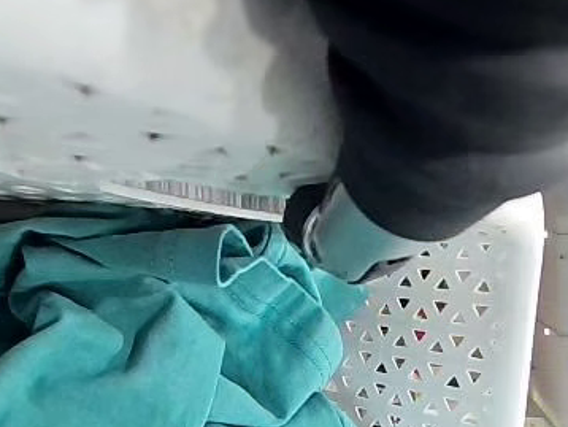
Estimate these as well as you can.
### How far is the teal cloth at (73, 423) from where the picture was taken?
13.3 cm

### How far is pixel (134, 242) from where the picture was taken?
15.4 cm

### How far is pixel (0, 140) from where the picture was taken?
7.9 cm

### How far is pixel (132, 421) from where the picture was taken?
13.7 cm

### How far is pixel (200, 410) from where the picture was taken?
14.5 cm

